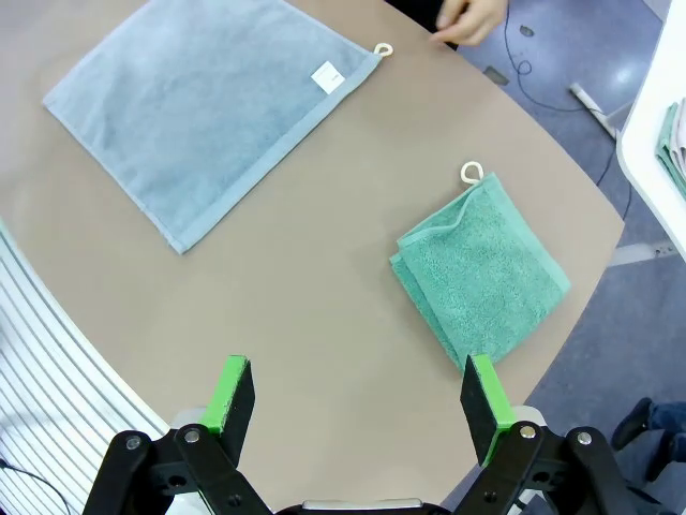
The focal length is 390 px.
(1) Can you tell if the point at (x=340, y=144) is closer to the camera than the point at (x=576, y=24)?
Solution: Yep.
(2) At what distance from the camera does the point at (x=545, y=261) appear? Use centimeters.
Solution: 42.2 centimetres.
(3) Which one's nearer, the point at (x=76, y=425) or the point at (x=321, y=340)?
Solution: The point at (x=321, y=340).
